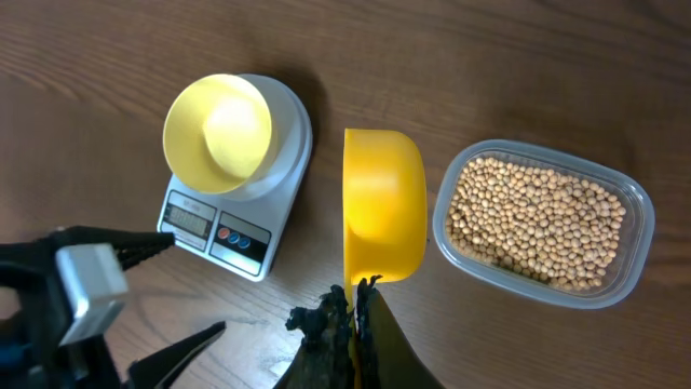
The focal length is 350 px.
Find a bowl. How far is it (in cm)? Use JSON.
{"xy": [531, 156], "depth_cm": 29.7}
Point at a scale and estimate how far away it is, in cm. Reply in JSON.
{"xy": [227, 226], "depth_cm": 40.0}
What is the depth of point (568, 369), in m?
0.334
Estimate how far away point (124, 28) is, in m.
0.480
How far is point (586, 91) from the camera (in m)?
0.351
